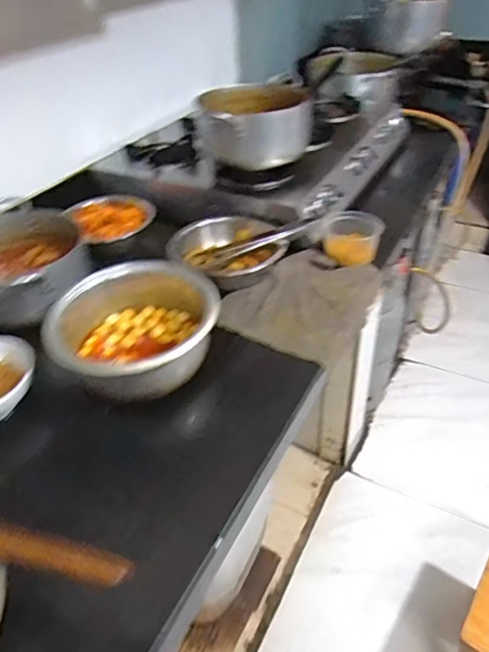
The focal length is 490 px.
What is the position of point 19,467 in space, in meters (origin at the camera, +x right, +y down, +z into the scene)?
(-0.396, 0.249, 0.867)

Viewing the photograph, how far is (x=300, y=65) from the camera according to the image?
2045mm

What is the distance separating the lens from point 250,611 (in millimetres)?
1271

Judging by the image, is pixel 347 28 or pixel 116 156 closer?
pixel 116 156

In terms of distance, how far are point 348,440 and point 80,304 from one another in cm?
99.7

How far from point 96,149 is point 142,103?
205mm

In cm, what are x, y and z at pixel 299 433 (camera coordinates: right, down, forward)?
(18.4, 36.3, 165.9)

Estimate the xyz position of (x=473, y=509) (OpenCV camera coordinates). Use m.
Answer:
(0.705, 0.565, 1.521)

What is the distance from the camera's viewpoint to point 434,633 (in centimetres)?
117.6

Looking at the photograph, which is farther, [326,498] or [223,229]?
[326,498]

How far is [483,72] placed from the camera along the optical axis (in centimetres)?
200.4

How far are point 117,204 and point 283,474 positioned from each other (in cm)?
95.7

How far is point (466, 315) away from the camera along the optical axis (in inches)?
80.58

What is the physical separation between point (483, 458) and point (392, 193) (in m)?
0.95

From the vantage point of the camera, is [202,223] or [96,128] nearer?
[202,223]

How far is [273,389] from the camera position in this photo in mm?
985

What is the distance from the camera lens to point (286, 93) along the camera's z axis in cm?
120.0

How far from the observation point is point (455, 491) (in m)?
1.56

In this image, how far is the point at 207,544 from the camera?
962 millimetres

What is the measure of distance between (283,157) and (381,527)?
1062 mm

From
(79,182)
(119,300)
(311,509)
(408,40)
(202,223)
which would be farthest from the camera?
(408,40)

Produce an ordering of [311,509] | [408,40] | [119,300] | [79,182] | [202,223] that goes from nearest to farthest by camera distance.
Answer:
[119,300] < [202,223] < [79,182] < [311,509] < [408,40]

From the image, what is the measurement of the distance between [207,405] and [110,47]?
111.1 centimetres
